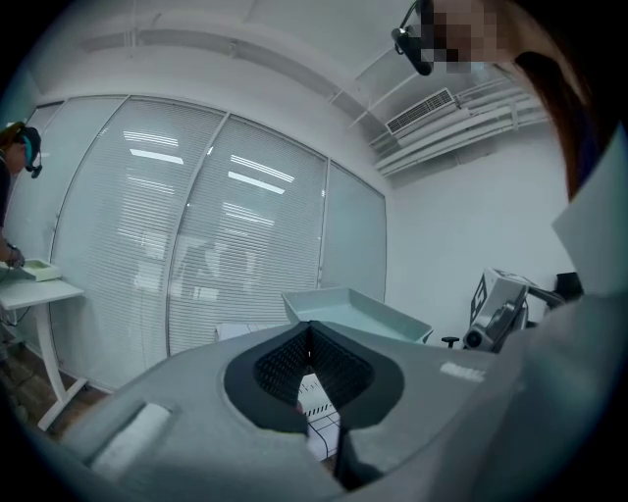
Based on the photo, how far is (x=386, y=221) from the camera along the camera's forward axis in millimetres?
1890

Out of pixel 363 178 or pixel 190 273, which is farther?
pixel 363 178

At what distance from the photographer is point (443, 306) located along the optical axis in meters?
1.219

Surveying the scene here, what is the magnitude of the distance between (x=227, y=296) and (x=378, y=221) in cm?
179.0

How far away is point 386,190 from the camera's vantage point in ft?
6.531

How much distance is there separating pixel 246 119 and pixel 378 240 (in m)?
1.874

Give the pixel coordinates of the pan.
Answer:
(358,317)

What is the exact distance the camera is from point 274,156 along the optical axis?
1.105 meters

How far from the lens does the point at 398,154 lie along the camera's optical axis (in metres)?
1.598

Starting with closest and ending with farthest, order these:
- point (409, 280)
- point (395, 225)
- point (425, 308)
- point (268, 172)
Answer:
point (268, 172) < point (425, 308) < point (409, 280) < point (395, 225)

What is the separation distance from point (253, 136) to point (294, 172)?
0.472 meters

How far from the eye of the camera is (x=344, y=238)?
1.422m

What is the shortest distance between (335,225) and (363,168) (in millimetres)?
1038

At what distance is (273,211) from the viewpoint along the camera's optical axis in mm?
1064

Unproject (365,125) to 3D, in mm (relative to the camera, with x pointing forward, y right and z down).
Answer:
(1905, 837, -2008)

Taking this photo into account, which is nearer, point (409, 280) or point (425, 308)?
point (425, 308)

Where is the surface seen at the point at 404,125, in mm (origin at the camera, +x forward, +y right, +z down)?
(1268, 1069, -1460)

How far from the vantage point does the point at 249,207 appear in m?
0.972
